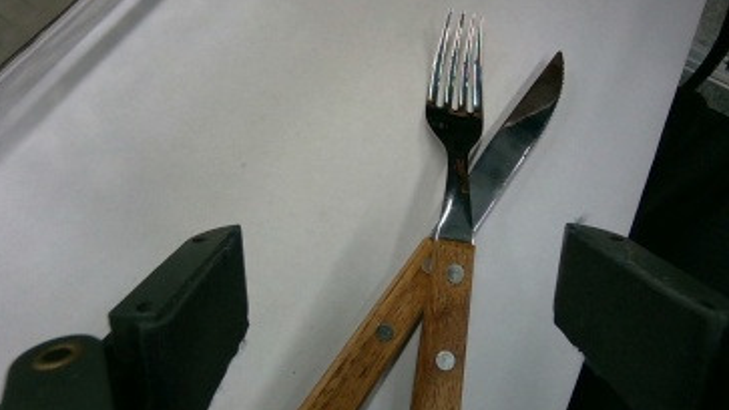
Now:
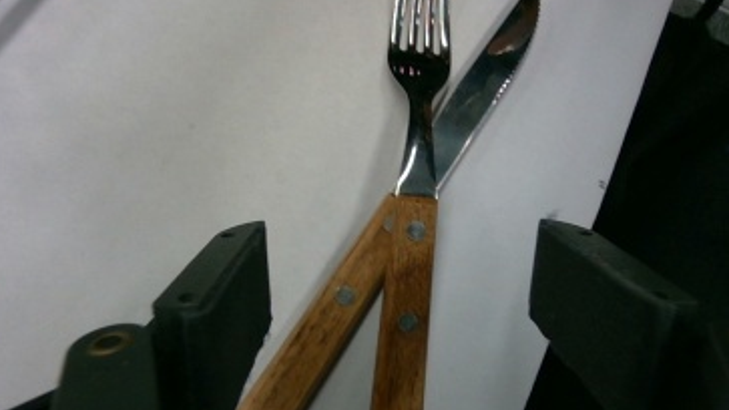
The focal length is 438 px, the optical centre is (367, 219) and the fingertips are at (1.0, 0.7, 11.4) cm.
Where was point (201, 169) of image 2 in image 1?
[250, 205]
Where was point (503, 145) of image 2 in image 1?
[530, 198]
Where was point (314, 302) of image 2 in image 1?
[355, 337]
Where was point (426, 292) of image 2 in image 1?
[463, 332]
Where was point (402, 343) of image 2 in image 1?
[439, 380]
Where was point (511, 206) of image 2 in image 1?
[538, 255]
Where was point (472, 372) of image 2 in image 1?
out of view
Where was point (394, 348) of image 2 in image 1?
[431, 385]
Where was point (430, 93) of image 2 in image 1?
[466, 147]
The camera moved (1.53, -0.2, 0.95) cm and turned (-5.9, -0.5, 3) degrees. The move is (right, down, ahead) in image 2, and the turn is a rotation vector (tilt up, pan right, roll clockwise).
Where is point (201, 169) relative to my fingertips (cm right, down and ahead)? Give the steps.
In image 1: (250, 205)
Lens distortion: small
Corrected for the turn = (250, 205) rotated by (5.9, 0.5, -3) degrees = (251, 166)
Disparity in x = 251 - 201 = 50 px
Pixels from centre = 251 - 367 = -116 px
Depth = (focal length · move right - pixels from centre · move ahead) / disparity = (438 · 1.53 - (-116) · 0.95) / 50 = (670.14 - (-110.2)) / 50 = 780.34 / 50 = 15.6 cm
Right of the camera = (x - centre x) · depth / focal length = (201 - 367) · 15.6 / 438 = -5.9 cm
Down from the camera = (y - centre y) · depth / focal length = (169 - 219) · 15.6 / 438 = -1.8 cm
From the fingertips = (right, down, depth) - fingertips = (-5.9, -1.8, 15.6) - (1.0, 0.7, 11.4) = (-6.9, -2.5, 4.2) cm
Is that point where the fingertips would close? no
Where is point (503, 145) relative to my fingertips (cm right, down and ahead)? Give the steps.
In image 1: (530, 198)
Lens distortion: small
Corrected for the turn = (530, 198) rotated by (5.9, 0.5, -3) degrees = (534, 144)
Disparity in x = 534 - 503 = 31 px
Pixels from centre = 534 - 367 = 167 px
Depth = (focal length · move right - pixels from centre · move ahead) / disparity = (438 · 1.53 - 167 · 0.95) / 31 = (670.14 - 158.65) / 31 = 511.49 / 31 = 16.5 cm
Right of the camera = (x - centre x) · depth / focal length = (503 - 367) · 16.5 / 438 = 5.1 cm
Down from the camera = (y - centre y) · depth / focal length = (145 - 219) · 16.5 / 438 = -2.8 cm
From the fingertips = (right, down, depth) - fingertips = (5.1, -2.8, 16.5) - (1.0, 0.7, 11.4) = (4.1, -3.5, 5.1) cm
Is that point where the fingertips would close? no
